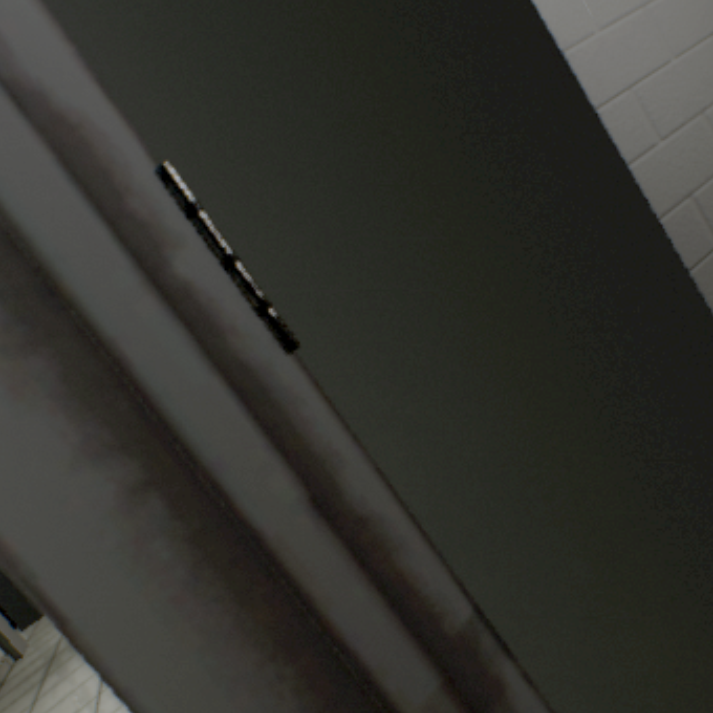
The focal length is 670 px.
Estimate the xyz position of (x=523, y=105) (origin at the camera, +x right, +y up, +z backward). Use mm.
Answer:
(158, 233, -619)

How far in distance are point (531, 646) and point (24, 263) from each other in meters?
0.53

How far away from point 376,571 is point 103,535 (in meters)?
0.21

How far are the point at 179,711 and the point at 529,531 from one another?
0.32m

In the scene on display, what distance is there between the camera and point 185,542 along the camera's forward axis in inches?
20.6

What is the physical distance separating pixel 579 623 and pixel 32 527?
18.6 inches

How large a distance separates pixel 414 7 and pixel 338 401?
35cm

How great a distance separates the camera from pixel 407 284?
0.60 m

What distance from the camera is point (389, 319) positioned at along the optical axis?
1.95ft

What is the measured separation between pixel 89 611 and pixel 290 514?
0.50ft

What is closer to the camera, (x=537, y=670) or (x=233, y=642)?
(x=233, y=642)

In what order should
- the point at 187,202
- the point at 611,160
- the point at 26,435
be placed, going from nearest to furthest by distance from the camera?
the point at 26,435
the point at 187,202
the point at 611,160

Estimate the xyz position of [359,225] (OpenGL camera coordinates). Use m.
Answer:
(0.01, 0.11, -0.59)

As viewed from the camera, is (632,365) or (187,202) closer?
(187,202)

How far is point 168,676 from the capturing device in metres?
0.51

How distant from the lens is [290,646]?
53 cm

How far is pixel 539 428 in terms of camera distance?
61 cm

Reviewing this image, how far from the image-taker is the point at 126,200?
0.55m

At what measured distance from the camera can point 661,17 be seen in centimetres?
183

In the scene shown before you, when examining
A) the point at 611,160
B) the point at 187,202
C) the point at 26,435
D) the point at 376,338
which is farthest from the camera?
the point at 611,160

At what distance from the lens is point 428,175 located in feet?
1.98

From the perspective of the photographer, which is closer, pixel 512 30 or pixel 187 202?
pixel 187 202

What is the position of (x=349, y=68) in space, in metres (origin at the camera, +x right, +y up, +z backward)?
(0.00, 0.25, -0.60)
